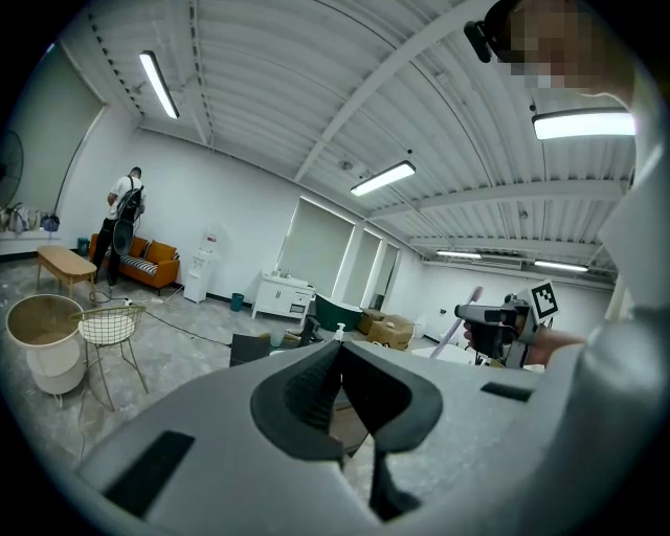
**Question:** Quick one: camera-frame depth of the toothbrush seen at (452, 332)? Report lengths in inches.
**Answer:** Depth: 9.4 in.

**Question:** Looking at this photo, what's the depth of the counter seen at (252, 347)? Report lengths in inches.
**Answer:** Its depth is about 26.0 in.

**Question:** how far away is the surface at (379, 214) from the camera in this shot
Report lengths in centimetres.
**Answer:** It's 332.6 cm away.

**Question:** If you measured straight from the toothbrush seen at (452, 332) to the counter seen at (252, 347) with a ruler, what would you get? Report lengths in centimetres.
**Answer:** Roughly 79.4 cm in a straight line.

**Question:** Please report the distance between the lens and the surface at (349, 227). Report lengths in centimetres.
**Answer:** I'd say 382.4 cm.

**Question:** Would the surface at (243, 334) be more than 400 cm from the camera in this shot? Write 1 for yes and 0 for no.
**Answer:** 0

